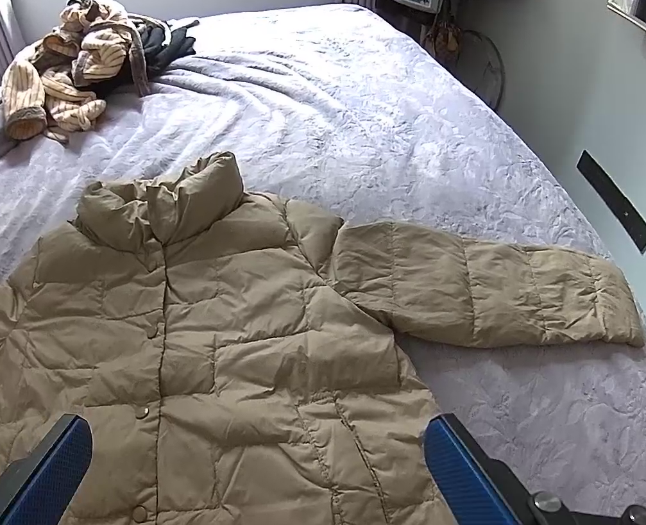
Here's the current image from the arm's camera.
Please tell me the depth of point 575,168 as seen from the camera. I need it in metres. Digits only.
1.289
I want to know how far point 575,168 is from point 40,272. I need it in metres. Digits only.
1.663
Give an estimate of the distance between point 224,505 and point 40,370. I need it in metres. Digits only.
0.279
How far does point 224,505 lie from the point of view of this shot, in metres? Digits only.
0.280
